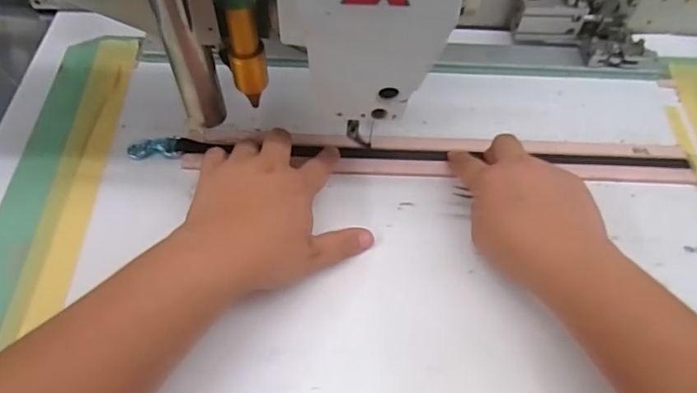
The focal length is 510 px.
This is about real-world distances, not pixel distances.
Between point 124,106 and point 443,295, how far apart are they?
0.347 metres

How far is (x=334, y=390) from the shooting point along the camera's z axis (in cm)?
36.6

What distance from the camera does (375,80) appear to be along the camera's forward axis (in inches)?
14.10

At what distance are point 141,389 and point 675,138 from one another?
1.696 feet

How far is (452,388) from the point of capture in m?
0.369

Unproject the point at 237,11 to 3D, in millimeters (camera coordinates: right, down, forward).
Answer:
(-74, -123, 335)

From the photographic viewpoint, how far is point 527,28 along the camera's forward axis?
1.757 feet

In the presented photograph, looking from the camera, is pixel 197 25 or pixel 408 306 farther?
pixel 408 306

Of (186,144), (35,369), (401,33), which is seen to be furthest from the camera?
(186,144)

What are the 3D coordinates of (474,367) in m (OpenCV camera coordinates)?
(0.093, 0.126, 0.375)

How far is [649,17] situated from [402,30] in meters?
0.409

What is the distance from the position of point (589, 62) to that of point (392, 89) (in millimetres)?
287

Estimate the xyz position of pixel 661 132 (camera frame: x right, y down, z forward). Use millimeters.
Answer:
(311, -64, 505)

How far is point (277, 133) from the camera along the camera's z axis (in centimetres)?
41.5

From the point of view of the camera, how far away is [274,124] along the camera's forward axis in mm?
495

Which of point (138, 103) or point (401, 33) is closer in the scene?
point (401, 33)

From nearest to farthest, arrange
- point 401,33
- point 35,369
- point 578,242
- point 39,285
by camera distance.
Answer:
point 35,369
point 401,33
point 578,242
point 39,285

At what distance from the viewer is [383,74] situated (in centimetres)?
35.1

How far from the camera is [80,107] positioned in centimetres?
47.7

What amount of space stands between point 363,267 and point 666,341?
20.9cm

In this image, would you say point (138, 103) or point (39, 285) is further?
point (138, 103)

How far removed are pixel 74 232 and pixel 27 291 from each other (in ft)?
0.180

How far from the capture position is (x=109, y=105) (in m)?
0.486
